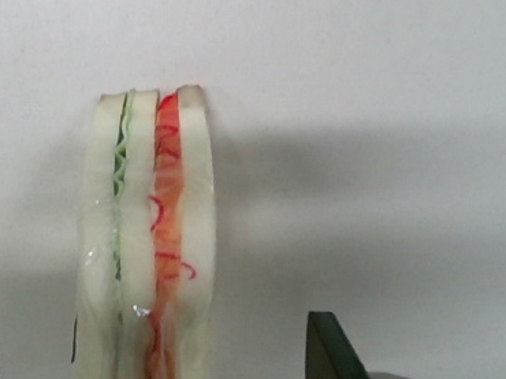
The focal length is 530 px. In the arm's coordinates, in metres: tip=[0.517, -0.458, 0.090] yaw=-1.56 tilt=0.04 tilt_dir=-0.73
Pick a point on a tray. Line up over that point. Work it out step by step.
Tray: pixel (412, 89)
Spot straight below the gripper: (156, 313)
Offset right in the image ≈ 0.115 m
Offset up in the image ≈ 0.067 m
Image right, in the arm's axes = (cos(yaw), sin(yaw)) = (cos(-1.56), sin(-1.56)) = (0.011, -1.000)
Image up, in the arm's axes = (-sin(yaw), cos(yaw)) = (1.000, 0.011)
Move = offset right · image right + offset up · image up = 0.115 · (0.011, -1.000) + 0.067 · (1.000, 0.011) = (0.068, -0.114) m
Goal = tip + move = (0.517, -0.458) + (0.068, -0.114) = (0.585, -0.572) m
Distance to move = √(0.068² + (-0.114)²) = 0.133 m
Already lined up (within 0.02 m)? 0.133 ≥ 0.02, so no
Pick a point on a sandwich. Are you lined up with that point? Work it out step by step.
Sandwich: pixel (149, 278)
Spot straight below the gripper: (156, 313)
Offset right in the image ≈ -0.002 m
Offset up in the image ≈ 0.010 m
Image right, in the arm's axes = (cos(yaw), sin(yaw)) = (cos(-1.56), sin(-1.56)) = (0.011, -1.000)
Image up, in the arm's axes = (-sin(yaw), cos(yaw)) = (1.000, 0.011)
Move = offset right · image right + offset up · image up = -0.002 · (0.011, -1.000) + 0.010 · (1.000, 0.011) = (0.010, 0.002) m
Goal = tip + move = (0.517, -0.458) + (0.010, 0.002) = (0.527, -0.456) m
Distance to move = √(0.010² + 0.002²) = 0.010 m
Lined up (within 0.02 m)? 0.010 < 0.02, so yes
